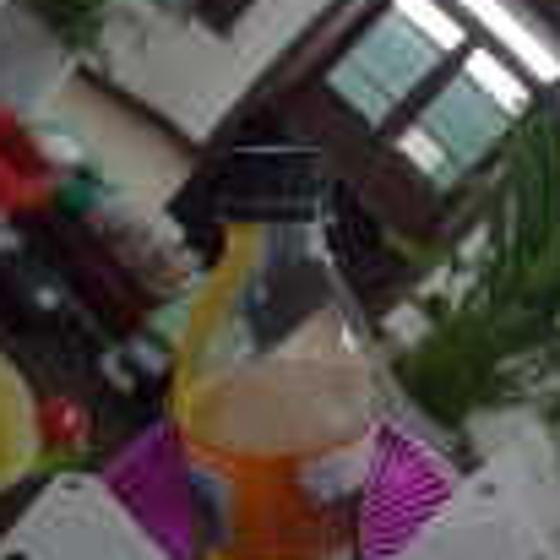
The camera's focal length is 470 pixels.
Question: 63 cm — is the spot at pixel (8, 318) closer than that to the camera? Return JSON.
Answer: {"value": true}

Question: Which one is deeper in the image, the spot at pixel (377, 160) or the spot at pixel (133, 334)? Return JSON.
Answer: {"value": "spot at pixel (377, 160)"}

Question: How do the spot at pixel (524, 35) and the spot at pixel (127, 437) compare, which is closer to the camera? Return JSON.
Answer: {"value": "spot at pixel (127, 437)"}

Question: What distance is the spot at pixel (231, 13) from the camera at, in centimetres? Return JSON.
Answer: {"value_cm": 317}

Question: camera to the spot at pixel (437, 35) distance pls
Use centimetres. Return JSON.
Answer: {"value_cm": 327}

